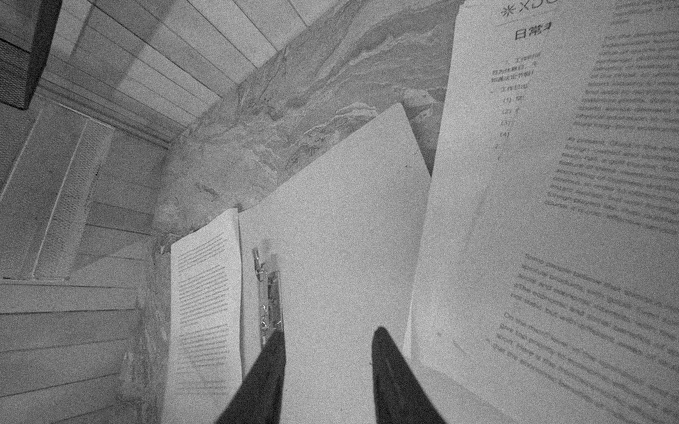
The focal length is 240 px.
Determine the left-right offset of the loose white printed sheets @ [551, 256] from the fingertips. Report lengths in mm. right: 151 millimeters
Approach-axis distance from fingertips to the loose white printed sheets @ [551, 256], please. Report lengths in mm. about 61 millimeters
